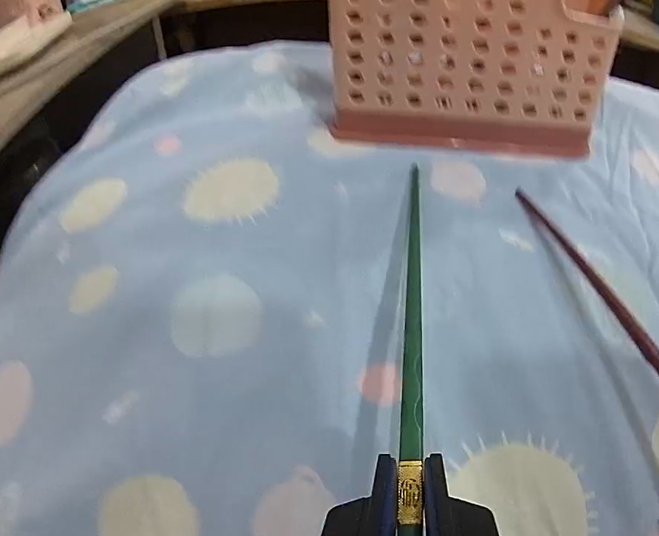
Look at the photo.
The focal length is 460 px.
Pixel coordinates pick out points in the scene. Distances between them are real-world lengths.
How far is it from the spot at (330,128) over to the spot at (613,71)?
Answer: Roughly 64.6 cm.
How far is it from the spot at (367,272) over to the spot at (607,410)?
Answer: Roughly 13.0 cm.
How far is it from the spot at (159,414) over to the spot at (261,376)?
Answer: Roughly 4.9 cm.
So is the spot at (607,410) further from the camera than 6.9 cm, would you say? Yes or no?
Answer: yes
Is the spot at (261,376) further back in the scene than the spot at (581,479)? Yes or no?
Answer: yes
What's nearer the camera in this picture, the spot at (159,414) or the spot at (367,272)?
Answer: Closer: the spot at (159,414)
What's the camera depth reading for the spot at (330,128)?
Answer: That's 31.9 cm.
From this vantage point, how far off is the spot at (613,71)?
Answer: Around 64.6 cm.
